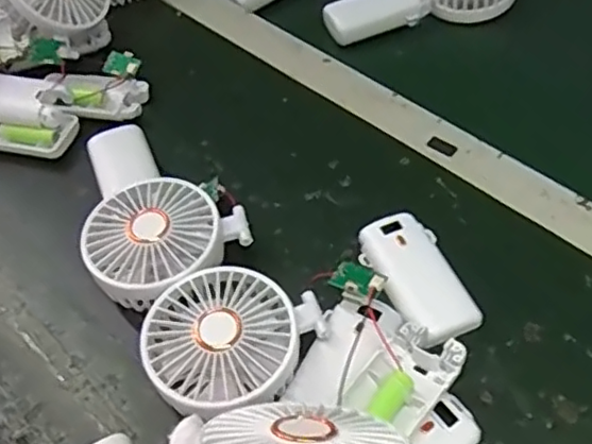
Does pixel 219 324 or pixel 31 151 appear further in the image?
pixel 31 151

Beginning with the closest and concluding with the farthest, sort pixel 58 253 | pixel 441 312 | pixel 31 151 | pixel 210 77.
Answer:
pixel 441 312, pixel 58 253, pixel 31 151, pixel 210 77

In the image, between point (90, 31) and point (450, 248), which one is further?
point (90, 31)

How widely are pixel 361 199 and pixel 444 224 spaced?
0.062 meters

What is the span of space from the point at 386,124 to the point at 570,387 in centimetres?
23.8

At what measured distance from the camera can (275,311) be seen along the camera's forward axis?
14.72 inches

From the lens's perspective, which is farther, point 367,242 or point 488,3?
point 488,3

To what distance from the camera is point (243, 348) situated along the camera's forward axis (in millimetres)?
359

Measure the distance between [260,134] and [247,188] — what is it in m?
0.057

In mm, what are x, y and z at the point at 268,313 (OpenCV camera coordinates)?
(-16, 53, 373)

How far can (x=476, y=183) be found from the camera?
47.9 cm

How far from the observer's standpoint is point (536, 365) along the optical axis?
39.0 cm

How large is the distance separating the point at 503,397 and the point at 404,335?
0.066 m

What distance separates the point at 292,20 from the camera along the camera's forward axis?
68.0 cm

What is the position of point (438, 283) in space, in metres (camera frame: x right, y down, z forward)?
(0.090, 0.039, 0.416)

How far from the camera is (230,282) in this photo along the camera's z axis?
391 millimetres

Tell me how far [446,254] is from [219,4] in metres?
0.366

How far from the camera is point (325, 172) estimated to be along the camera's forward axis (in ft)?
1.628

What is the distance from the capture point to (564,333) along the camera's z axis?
403 millimetres

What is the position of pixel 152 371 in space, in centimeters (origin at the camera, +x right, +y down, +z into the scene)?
(-7.8, 8.1, 35.3)

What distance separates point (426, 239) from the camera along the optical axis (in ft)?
1.443

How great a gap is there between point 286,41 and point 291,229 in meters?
0.222

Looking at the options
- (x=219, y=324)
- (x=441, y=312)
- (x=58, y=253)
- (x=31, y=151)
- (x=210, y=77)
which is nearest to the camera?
(x=219, y=324)
